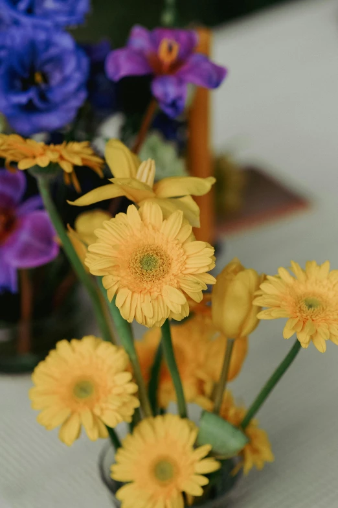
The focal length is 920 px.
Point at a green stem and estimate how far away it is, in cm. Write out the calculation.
Location: (73, 255)
Opposite edges: (35, 173), (111, 339)
Span in the image = √((111 − 35)² + (339 − 173)²) = 183 px
Actual span ≈ 12.5 cm
Depth = focal length × actual span ÷ span in the image = 920 × 12.5 ÷ 183 = 62.8 cm
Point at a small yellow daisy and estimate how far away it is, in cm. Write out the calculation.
Location: (151, 264)
Opposite edges: (103, 224), (200, 300)
Span in the image = √((200 − 103)² + (300 − 224)²) = 123 px
Actual span ≈ 7.3 cm
Depth = focal length × actual span ÷ span in the image = 920 × 7.3 ÷ 123 = 54.6 cm
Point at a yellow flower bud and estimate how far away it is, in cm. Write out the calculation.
Location: (236, 300)
Opposite edges: (232, 338), (238, 260)
Span in the image = √((238 − 232)² + (338 − 260)²) = 78 px
Actual span ≈ 5.1 cm
Depth = focal length × actual span ÷ span in the image = 920 × 5.1 ÷ 78 = 60.2 cm
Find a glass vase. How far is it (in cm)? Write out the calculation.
Location: (215, 490)
Opposite edges: (100, 472), (232, 488)
Span in the image = √((232 − 100)² + (488 − 472)²) = 133 px
Actual span ≈ 9.6 cm
Depth = focal length × actual span ÷ span in the image = 920 × 9.6 ÷ 133 = 66.4 cm
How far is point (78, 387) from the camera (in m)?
0.600
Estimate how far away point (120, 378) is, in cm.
59.3
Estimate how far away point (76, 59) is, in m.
0.769
